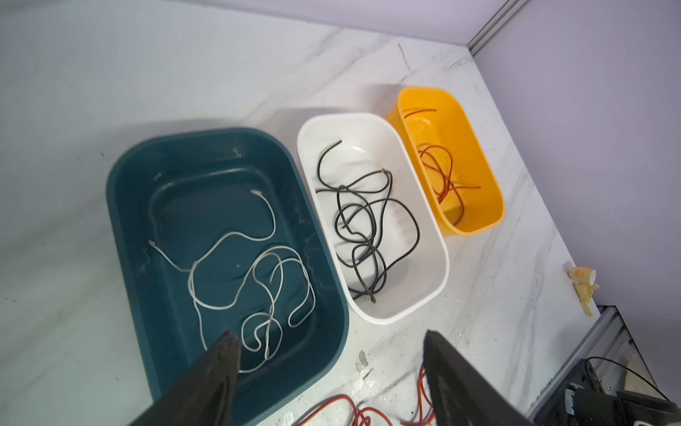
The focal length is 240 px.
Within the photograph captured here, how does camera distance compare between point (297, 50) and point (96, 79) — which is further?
point (297, 50)

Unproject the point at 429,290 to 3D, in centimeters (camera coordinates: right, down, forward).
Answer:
(12.0, 9.4, 30.0)

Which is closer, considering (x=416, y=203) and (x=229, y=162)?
(x=229, y=162)

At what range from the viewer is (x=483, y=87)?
0.641m

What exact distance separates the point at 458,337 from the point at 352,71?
18.10 inches

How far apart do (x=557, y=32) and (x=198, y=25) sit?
76.5 centimetres

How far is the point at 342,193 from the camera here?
35.5 cm

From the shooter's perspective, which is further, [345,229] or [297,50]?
[297,50]

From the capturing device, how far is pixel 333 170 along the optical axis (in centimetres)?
36.2

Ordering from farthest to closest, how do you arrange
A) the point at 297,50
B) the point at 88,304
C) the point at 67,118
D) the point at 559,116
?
the point at 559,116 > the point at 297,50 > the point at 67,118 > the point at 88,304

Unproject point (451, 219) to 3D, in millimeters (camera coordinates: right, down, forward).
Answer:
(214, 17, 436)

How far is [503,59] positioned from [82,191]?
3.012 ft

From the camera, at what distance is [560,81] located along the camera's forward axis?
1.880 ft

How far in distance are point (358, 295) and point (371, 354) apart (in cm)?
6.9

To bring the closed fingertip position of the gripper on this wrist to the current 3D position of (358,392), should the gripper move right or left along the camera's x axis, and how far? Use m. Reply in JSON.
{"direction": "right", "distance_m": 0.030}

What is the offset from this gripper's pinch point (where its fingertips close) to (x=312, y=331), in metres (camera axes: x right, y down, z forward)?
(-0.025, 0.080, 0.182)

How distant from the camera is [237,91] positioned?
1.117 feet

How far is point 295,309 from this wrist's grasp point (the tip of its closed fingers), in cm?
19.3

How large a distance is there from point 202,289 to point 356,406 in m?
0.215

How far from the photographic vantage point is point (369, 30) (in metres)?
0.524

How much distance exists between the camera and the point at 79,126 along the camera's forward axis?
0.253 m

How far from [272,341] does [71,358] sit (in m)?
0.166

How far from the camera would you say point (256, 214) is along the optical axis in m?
0.295

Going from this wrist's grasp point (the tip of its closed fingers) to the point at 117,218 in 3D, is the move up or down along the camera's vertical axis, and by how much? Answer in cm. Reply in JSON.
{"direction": "up", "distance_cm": 4.4}

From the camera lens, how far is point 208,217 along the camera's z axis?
10.71 inches

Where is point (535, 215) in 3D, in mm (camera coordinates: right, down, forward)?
(465, 12, 554)

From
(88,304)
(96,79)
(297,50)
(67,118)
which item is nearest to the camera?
(88,304)
